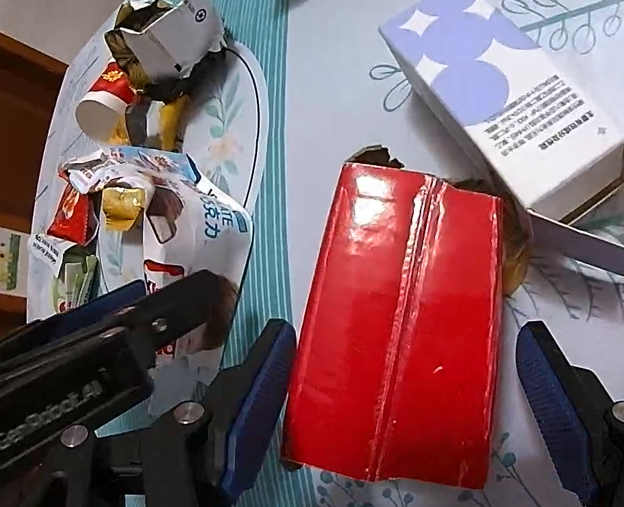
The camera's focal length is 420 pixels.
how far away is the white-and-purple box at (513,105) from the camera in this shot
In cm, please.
10.7cm.
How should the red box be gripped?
Gently by its sides, without crushing
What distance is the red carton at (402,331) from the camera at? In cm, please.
10.8cm.
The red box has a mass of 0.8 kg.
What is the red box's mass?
0.8 kg
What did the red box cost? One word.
Unknown
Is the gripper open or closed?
It is open
